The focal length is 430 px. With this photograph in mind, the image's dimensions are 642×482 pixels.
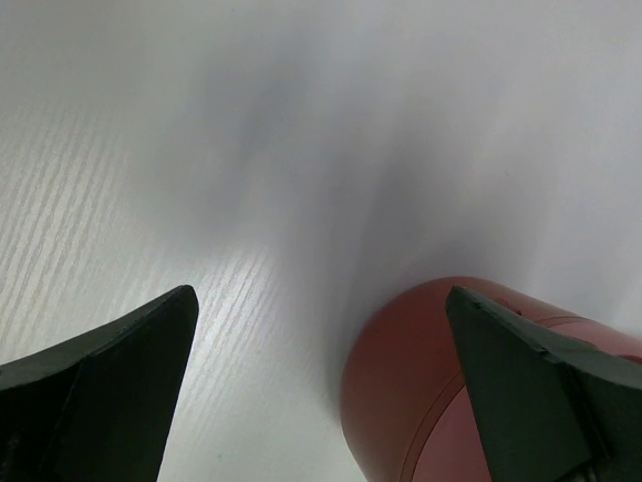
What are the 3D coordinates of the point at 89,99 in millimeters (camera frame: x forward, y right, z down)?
(194, -103, -63)

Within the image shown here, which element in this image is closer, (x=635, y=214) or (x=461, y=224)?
(x=461, y=224)

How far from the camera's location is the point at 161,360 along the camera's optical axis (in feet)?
0.388

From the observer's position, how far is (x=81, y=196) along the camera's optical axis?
20.0cm

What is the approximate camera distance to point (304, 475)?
270 millimetres

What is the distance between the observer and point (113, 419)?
0.093 meters

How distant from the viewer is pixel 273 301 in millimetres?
240

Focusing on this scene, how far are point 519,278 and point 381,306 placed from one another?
0.106 m

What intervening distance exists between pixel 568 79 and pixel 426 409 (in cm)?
23.1

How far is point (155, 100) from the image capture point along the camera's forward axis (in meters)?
0.202

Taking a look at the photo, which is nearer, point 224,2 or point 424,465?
point 424,465

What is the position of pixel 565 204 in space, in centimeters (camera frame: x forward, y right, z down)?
(29.4, 17.0, -2.5)

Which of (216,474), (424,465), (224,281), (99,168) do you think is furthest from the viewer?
(216,474)

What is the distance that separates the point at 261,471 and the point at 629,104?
347 mm

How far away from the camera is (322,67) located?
0.733ft

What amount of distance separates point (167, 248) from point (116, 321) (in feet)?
0.360

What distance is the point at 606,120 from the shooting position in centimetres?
29.2

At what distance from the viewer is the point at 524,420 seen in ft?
0.309

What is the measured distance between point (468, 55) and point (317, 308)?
171mm

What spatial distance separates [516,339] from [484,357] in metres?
0.022

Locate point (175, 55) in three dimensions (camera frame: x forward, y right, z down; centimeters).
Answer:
(20.1, -6.8, -8.6)

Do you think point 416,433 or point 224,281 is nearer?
point 416,433

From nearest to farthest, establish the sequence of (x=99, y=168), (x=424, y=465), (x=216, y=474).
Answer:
(x=424, y=465) < (x=99, y=168) < (x=216, y=474)
